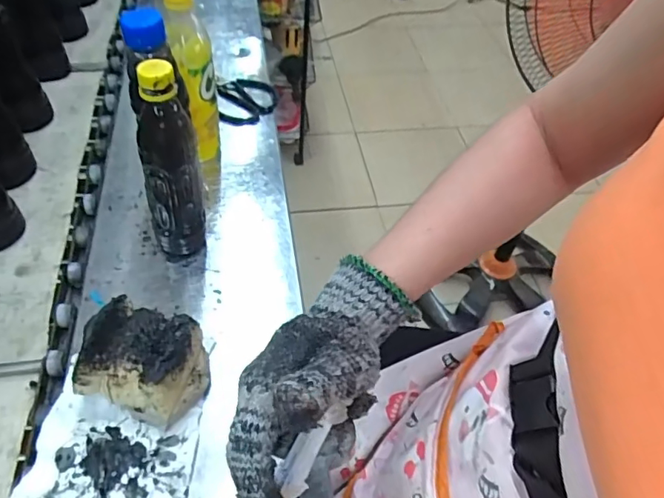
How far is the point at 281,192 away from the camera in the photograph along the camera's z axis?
65.0cm

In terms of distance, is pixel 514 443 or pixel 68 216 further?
pixel 68 216

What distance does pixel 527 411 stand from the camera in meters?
0.307

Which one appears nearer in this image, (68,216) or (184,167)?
(184,167)

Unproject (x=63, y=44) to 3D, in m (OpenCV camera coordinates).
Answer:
(-0.457, -0.347, 0.852)

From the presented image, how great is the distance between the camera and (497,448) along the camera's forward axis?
1.004 feet

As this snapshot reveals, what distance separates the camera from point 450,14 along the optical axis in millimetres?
2493

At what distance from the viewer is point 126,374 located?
1.322 ft

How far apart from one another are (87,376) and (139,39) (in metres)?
0.305

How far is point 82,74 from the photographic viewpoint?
84.2cm

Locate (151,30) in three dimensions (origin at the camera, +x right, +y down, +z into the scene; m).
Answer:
(-0.169, -0.205, 0.475)

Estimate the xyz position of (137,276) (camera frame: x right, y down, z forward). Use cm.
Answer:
(-21.1, 3.0, 54.8)

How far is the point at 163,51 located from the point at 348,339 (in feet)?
1.184

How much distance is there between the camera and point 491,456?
0.306 metres

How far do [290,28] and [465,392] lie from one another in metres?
1.349

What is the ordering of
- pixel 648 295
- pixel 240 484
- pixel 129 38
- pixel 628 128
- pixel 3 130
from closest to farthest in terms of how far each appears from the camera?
pixel 648 295 → pixel 240 484 → pixel 628 128 → pixel 129 38 → pixel 3 130

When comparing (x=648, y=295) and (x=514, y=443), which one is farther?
(x=514, y=443)

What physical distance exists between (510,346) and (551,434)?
7.7 cm

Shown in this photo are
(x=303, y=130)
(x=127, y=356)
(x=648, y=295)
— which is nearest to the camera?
(x=648, y=295)

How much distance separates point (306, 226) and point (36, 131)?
3.051 ft

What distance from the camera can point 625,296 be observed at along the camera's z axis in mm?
199

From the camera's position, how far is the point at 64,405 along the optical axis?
440mm

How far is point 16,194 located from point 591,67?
65.8 centimetres
